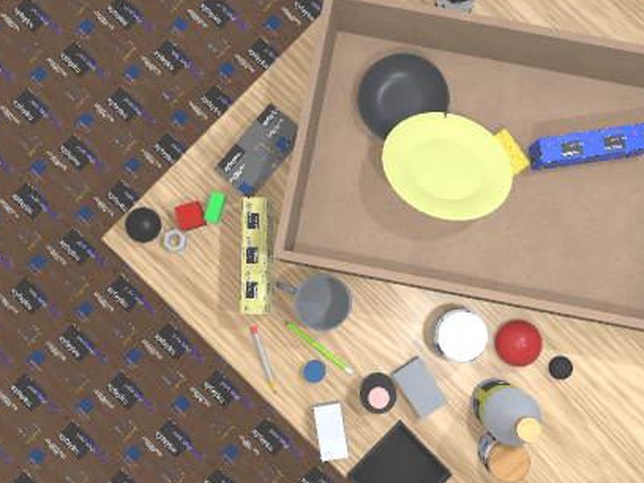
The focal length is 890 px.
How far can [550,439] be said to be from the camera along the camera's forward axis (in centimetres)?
139.4

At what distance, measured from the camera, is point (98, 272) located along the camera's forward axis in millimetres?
2392

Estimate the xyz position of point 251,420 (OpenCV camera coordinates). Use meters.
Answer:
(-0.184, 0.470, 2.346)

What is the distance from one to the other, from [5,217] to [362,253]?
1.347 meters

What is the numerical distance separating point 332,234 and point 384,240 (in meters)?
0.084

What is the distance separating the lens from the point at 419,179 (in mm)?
1342

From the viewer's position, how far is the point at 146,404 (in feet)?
7.752

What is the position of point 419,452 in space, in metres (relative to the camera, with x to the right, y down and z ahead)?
(0.153, 0.332, 1.400)

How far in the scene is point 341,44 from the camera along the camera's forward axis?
144.9 cm

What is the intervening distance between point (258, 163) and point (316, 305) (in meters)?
0.245

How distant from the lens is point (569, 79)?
1.427 meters

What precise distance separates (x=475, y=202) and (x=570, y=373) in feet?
1.013

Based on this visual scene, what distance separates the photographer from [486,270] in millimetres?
1413

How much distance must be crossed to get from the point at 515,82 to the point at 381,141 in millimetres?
238

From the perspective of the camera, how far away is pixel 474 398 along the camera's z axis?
53.64 inches

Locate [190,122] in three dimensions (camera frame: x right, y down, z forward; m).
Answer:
(-0.354, -0.321, 2.407)

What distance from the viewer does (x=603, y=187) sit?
141.3 centimetres

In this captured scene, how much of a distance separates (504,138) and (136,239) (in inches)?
23.59
